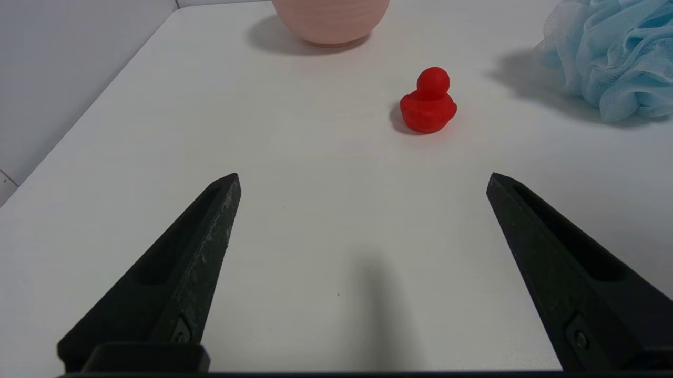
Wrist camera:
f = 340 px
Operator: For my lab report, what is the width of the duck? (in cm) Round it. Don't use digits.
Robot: five centimetres
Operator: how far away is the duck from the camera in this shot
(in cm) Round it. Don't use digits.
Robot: twenty-six centimetres
